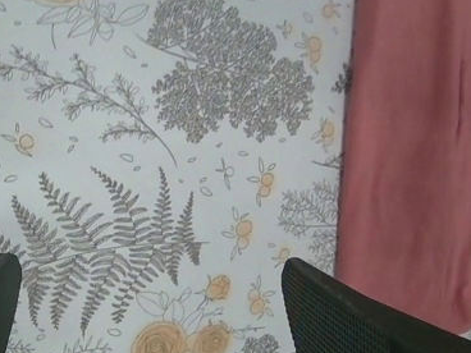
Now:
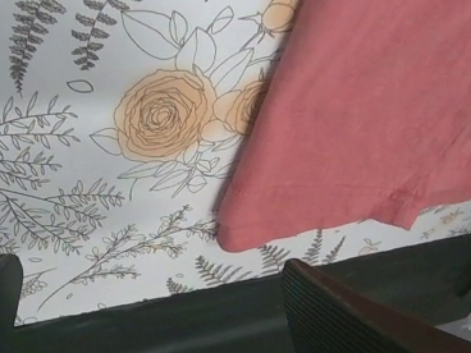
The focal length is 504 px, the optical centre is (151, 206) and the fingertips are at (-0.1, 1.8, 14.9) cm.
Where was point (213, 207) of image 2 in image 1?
out of view
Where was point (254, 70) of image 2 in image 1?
[205, 320]
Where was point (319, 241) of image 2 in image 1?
out of view
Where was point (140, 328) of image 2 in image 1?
out of view
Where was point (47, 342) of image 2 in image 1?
out of view
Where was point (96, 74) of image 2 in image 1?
[122, 325]
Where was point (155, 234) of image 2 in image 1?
out of view
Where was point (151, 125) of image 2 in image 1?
out of view
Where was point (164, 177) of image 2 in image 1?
out of view
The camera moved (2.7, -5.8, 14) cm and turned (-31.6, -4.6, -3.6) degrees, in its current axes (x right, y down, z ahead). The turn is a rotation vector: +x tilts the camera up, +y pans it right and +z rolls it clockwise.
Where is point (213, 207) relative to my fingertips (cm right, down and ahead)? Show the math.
Same point in image 1: out of view, so can't triangulate
Depth by eye ≈ 23.5 cm
Right of the camera = (x - centre x) * depth / focal length = (213 - 151) * 23.5 / 504 = 2.9 cm
Down from the camera = (y - centre y) * depth / focal length = (207 - 206) * 23.5 / 504 = 0.0 cm
Offset = (right, down, depth) - fingertips = (2.9, 0.0, 23.5) - (-0.1, 1.8, 14.9) = (3.0, -1.8, 8.6) cm
Between the fingers? no
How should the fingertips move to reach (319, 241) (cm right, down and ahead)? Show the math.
Same point in image 1: out of view, so can't triangulate
Depth by eye ≈ 28.8 cm
Right of the camera = (x - centre x) * depth / focal length = (319 - 151) * 28.8 / 504 = 9.6 cm
Down from the camera = (y - centre y) * depth / focal length = (241 - 206) * 28.8 / 504 = 2.0 cm
Offset = (right, down, depth) - fingertips = (9.6, 2.0, 28.8) - (-0.1, 1.8, 14.9) = (9.7, 0.2, 13.9) cm
Between the fingers? no
